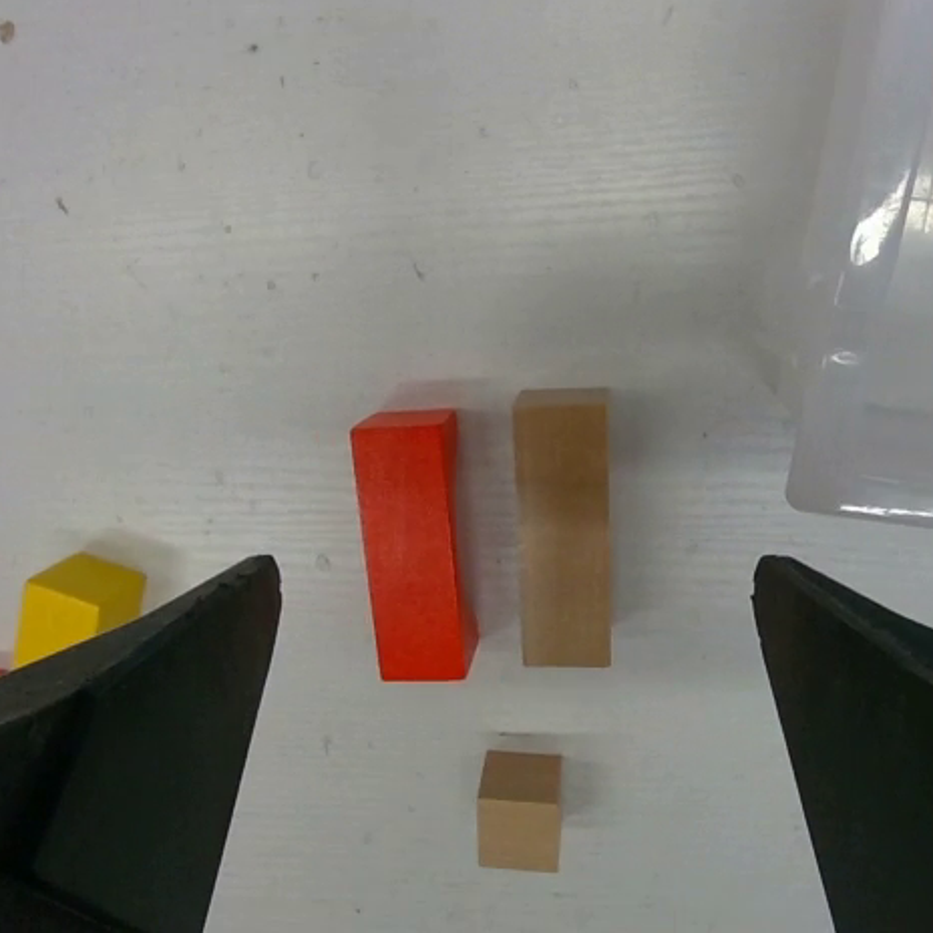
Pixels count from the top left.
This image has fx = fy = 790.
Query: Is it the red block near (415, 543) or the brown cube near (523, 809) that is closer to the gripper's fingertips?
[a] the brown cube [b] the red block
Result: b
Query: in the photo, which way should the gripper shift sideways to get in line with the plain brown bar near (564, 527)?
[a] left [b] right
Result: b
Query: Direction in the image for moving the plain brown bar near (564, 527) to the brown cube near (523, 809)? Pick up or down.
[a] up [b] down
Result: b
